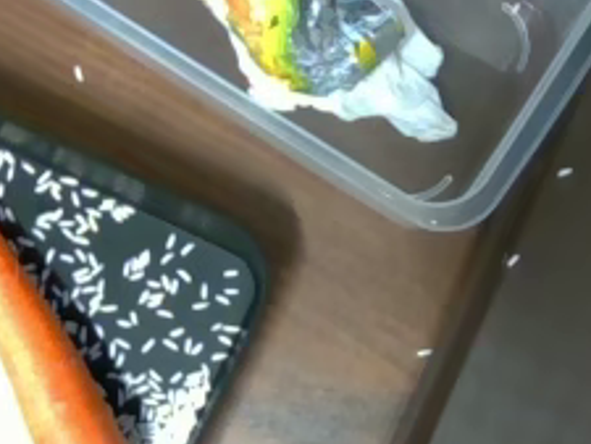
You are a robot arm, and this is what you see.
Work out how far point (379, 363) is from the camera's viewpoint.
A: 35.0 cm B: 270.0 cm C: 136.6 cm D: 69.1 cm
A
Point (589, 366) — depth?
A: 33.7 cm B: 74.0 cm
A
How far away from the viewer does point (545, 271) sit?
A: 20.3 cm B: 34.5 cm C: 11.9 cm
B
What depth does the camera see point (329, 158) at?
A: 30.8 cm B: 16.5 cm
A
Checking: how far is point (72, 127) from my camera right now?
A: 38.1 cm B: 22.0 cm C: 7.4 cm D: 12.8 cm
A
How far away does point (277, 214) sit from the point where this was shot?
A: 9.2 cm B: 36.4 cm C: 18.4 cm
B
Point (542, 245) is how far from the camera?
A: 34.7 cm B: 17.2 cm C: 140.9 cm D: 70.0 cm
A
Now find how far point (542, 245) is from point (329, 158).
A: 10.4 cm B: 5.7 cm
A
